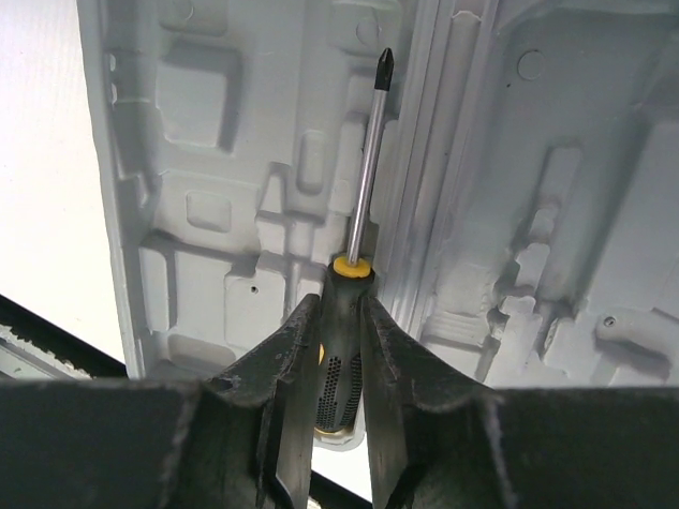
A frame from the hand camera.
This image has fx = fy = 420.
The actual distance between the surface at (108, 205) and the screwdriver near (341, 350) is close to 0.109 metres.
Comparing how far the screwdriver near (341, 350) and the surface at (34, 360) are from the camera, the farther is the surface at (34, 360).
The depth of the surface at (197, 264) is 0.184 metres.
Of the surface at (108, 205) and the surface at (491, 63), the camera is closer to the surface at (491, 63).
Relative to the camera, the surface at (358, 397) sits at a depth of 0.177 metres.
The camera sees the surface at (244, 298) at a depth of 0.176 metres.
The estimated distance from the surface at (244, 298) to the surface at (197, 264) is 0.028 metres.
